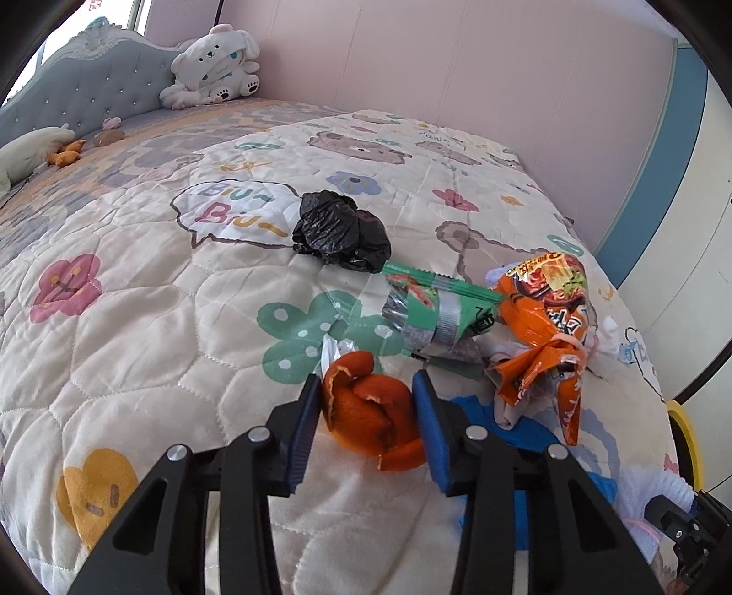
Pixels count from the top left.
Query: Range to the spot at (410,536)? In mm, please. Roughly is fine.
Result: 91 mm
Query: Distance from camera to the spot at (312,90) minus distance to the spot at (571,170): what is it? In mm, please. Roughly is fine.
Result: 213 mm
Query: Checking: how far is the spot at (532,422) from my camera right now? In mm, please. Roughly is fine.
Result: 146 mm
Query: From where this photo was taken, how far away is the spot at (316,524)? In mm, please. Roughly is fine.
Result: 92 mm
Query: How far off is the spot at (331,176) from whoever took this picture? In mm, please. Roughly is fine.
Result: 376 mm
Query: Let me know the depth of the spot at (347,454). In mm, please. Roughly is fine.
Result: 124 mm
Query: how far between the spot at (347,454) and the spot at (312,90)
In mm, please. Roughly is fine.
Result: 1900 mm
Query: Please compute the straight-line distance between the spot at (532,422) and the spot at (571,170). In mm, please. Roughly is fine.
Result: 1653 mm
